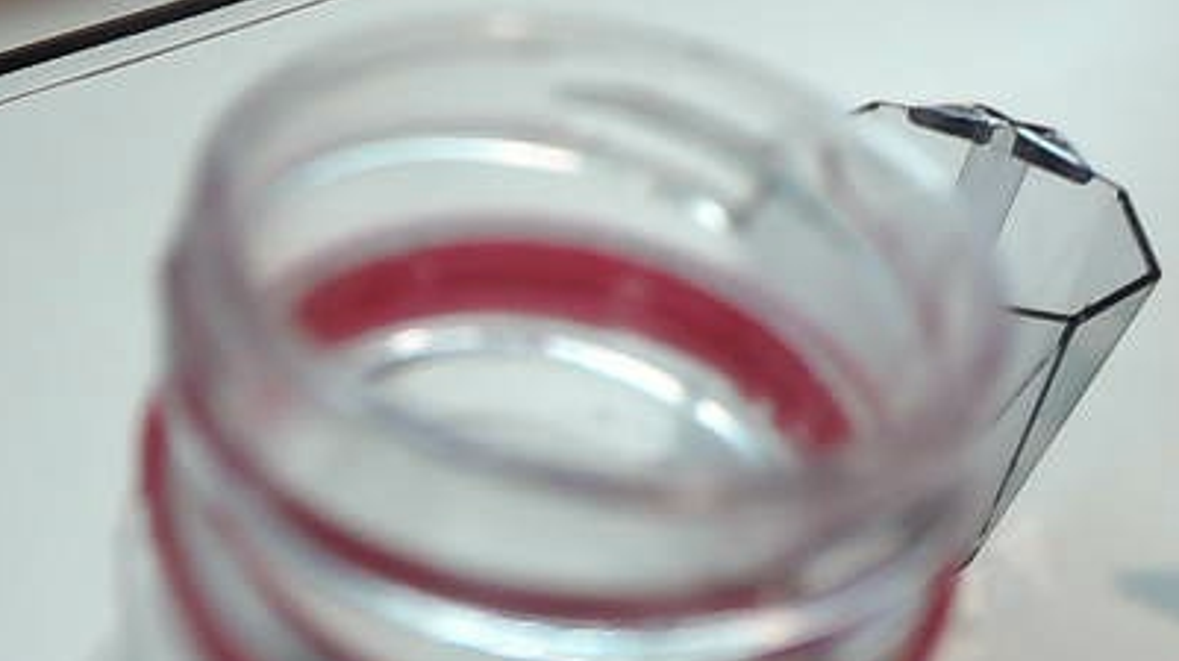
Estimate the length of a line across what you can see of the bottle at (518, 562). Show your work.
Actual size ~ 20.0 cm
Opposite edges: (136, 506), (942, 625)
Apparent size = sqrt((942 - 136)**2 + (625 - 506)**2) = 815 px
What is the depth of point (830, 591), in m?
0.328
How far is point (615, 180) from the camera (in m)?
0.467
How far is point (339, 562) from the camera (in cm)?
31.8
